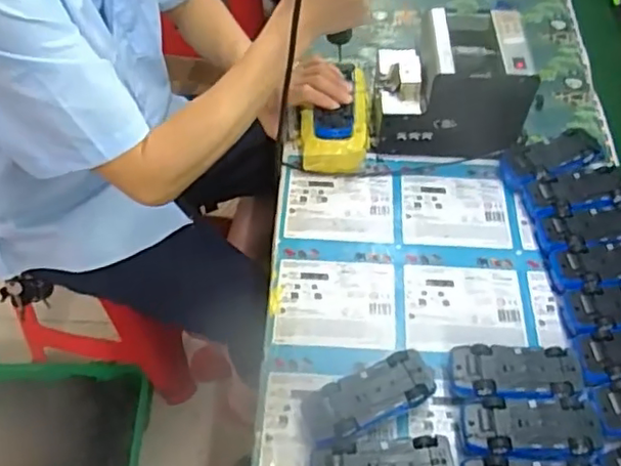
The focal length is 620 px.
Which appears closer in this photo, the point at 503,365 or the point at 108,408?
the point at 503,365

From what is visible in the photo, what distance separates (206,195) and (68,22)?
19.73 inches

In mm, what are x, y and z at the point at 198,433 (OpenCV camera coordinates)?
(-235, 424, 1327)

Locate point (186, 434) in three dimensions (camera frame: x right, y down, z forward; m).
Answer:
(-0.262, 0.427, 1.330)

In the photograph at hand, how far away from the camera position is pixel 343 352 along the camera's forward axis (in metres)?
0.66

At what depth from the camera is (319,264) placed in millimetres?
722

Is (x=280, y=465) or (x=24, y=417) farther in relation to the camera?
(x=24, y=417)

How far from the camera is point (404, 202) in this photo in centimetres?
77.6

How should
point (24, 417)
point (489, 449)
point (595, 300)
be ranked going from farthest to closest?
point (24, 417) > point (595, 300) > point (489, 449)

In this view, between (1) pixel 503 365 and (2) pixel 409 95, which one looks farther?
(2) pixel 409 95

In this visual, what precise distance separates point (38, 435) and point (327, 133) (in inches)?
37.34

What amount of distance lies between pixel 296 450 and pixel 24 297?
0.58 metres

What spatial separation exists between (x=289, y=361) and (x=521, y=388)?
23.7 centimetres

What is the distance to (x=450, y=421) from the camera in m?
0.62

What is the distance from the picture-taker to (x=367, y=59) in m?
0.92

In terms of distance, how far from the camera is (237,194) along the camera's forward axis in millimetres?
1157

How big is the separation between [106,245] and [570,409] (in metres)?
0.62

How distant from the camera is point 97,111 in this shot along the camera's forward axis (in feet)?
2.17

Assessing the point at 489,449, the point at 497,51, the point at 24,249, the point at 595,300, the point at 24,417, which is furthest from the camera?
the point at 24,417

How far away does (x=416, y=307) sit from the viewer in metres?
0.69

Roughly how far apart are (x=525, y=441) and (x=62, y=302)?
1161 mm

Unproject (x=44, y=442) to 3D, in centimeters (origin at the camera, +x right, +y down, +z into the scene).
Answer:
(-54.0, 42.6, 128.9)

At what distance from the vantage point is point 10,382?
134.4 cm
